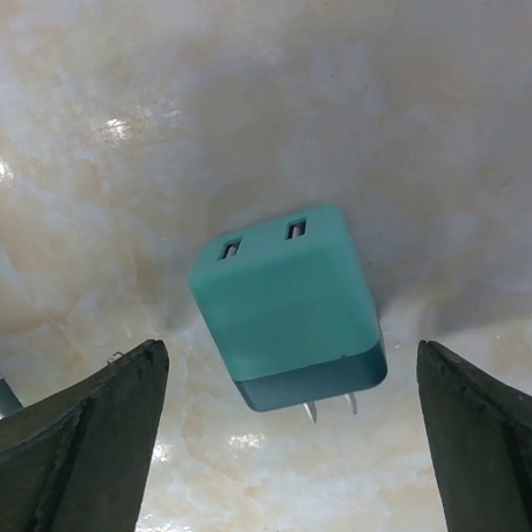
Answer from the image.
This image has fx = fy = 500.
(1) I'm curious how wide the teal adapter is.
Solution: 0.04 m
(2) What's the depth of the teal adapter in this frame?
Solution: 0.12 m
